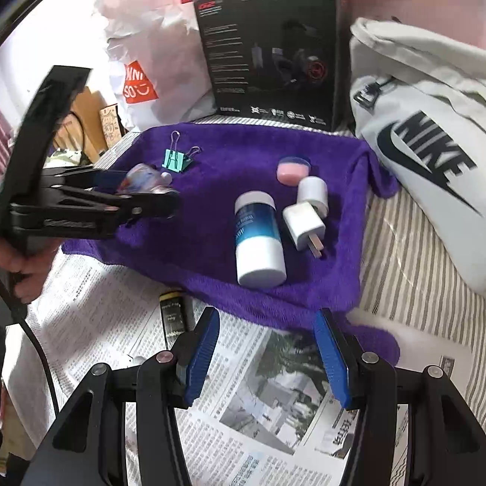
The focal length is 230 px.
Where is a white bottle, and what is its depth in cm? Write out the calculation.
Pixel: (259, 250)
Edges: (235, 241), (280, 238)
Apparent span = sqrt((280 - 235)^2 + (241 - 238)^2) = 45 px
Actual span ≈ 3.3 cm
Distance = focal length * actual span / apparent span = 230 * 3.3 / 45 = 16.9 cm
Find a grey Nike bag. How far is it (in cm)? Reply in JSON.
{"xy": [435, 122], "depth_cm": 14.2}
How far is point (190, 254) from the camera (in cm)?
20.5
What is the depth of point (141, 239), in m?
0.221
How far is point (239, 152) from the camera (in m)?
0.275
